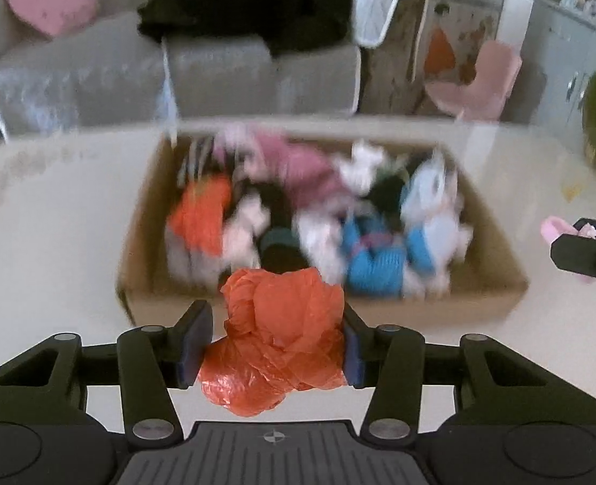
camera to the crumpled orange plastic bag at (277, 337) distance pls
Round it.
=> Around 5 inches.
Depth reading at the grey sofa at (167, 69)? Round it.
=> Around 40 inches.
How far do you reckon the pink chair at (478, 85) is from the crumpled orange plastic bag at (277, 337)? Round it.
=> Around 63 inches.
Which of the pink chair at (478, 85) and the pale glossy table at (7, 257) is at the front, depth-wise?
=> The pale glossy table.
Is the cardboard box at (381, 309) or is the surface at (261, 107) the farther one from the camera?
=> The surface at (261, 107).
Determine the distance from the grey sofa at (167, 69) to the pale glossy table at (7, 257). Round it.
=> Around 34 inches.
